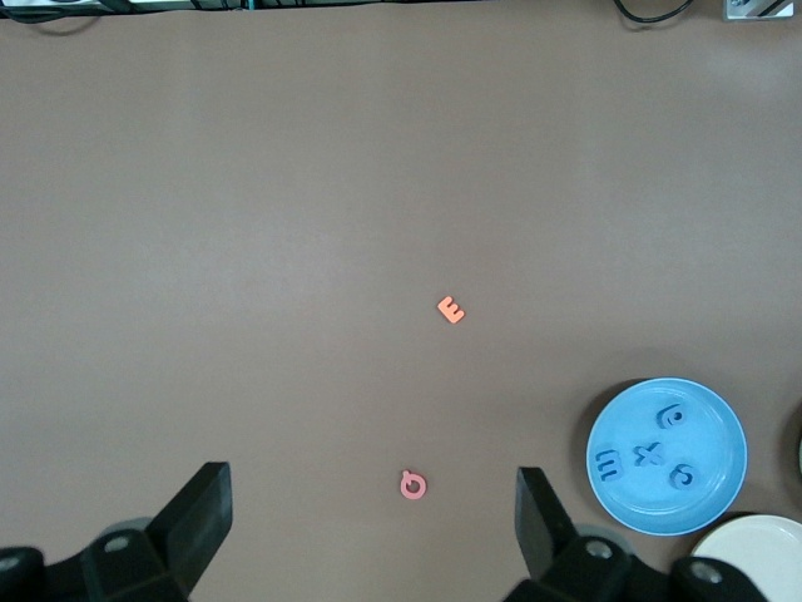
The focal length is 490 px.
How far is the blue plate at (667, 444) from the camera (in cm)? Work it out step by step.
True span: about 19.4 cm
Edges: (587, 456), (746, 456)
Span in pixels = 746 - 587 = 159 px
Depth = focal length * true span / span in pixels = 490 * 19.4 / 159 = 59.8 cm
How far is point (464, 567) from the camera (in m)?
0.63
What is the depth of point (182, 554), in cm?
11.8
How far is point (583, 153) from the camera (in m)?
0.62
